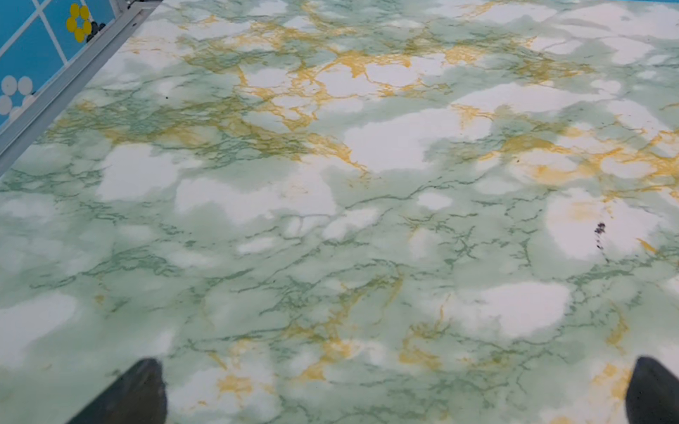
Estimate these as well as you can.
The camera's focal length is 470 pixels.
Pixel (673,261) vs pixel (459,55): is the first one farther from the camera?
=> No.
How far is pixel (608,28) from pixel (347,275), in millimeters?
=> 298
I want to know how far pixel (464,219) is from the camera. In millimeters, please.
=> 245
What's the camera depth reading for pixel (271,408), in millimeters?
=> 200
Distance of pixel (347,275) from the lens, in millimeters?
=> 231
Work out how far pixel (608,28) is from the camera's viewpoint. In millimeters, please.
=> 351
Please tell me the depth of pixel (277,20) as seen from the camera. In millimeters, please.
=> 381
What's the spatial distance between pixel (459,55) and pixel (673,261), in millimeters?
=> 190
